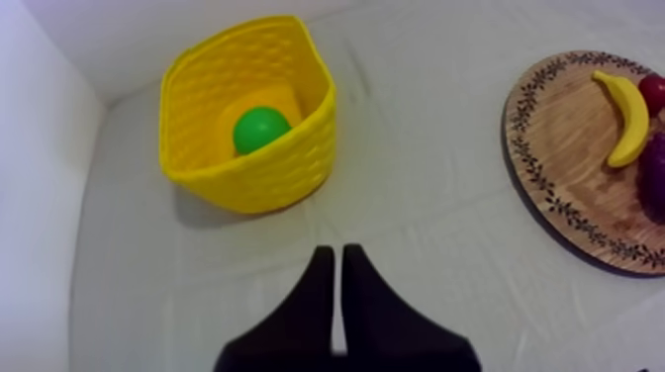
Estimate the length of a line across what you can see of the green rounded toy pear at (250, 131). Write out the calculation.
Actual span ~ 6.4 cm
Edge pixels: (233, 141), (280, 114)
Span in the image = sqrt((280 - 233)**2 + (141 - 114)**2) = 54 px
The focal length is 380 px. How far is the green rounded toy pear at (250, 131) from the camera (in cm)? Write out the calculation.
Depth = focal length * actual span / span in the image = 380 * 6.4 / 54 = 45.0 cm
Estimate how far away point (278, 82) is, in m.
0.53
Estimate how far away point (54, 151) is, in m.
0.51
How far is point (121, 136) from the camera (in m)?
0.60
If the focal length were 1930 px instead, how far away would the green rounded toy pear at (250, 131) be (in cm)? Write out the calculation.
Depth = focal length * actual span / span in the image = 1930 * 6.4 / 54 = 228.7 cm
